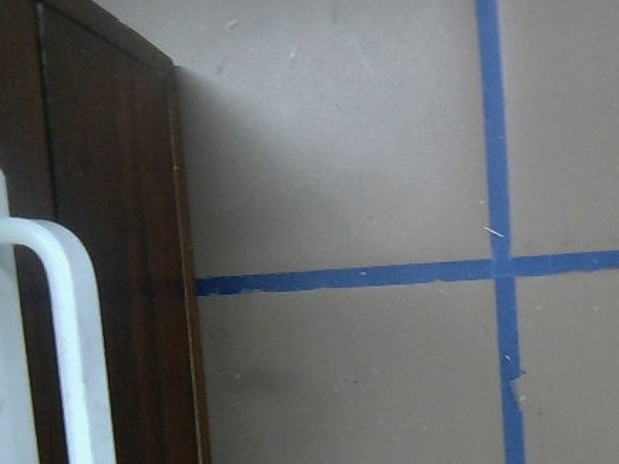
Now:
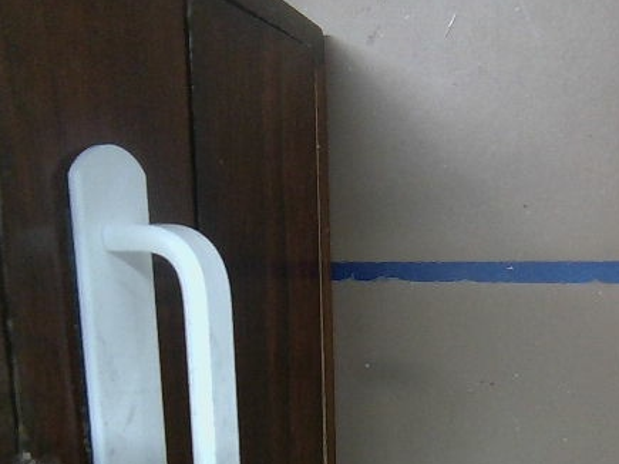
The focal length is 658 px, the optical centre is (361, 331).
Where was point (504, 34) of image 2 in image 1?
[341, 66]
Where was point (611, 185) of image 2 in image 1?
[442, 195]
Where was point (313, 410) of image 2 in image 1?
[186, 422]
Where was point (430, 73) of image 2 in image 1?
[277, 100]
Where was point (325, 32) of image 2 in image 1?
[176, 62]
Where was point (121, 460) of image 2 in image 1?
out of view
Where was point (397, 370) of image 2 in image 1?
[266, 378]
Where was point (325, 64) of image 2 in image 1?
[177, 93]
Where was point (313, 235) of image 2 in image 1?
[176, 252]
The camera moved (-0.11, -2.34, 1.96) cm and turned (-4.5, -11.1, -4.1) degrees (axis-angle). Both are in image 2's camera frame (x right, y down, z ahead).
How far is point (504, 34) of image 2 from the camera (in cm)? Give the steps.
Same point in image 1: (341, 66)
Lens distortion: small
With the camera's turn undone = (341, 66) rotated by (4.5, 11.1, 4.1) degrees = (493, 3)
Parallax in y = 3 − 34 = -31 px
Pixels from centre = 3 − 331 = -328 px
Depth = (focal length × move down − pixels from centre × move ahead) ÷ parallax = (658 × (-2.34) − (-328) × 1.96) ÷ (-31) = (-1539.72 − (-642.88)) ÷ (-31) = -896.84 ÷ (-31) = 28.9 cm
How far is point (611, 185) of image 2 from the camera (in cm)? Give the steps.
Same point in image 1: (442, 195)
Lens distortion: small
With the camera's turn undone = (442, 195) rotated by (4.5, 11.1, 4.1) degrees = (592, 144)
Parallax in y = 144 − 185 = -41 px
Pixels from centre = 144 − 331 = -187 px
Depth = (focal length × move down − pixels from centre × move ahead) ÷ parallax = (658 × (-2.34) − (-187) × 1.96) ÷ (-41) = (-1539.72 − (-366.52)) ÷ (-41) = -1173.2 ÷ (-41) = 28.6 cm
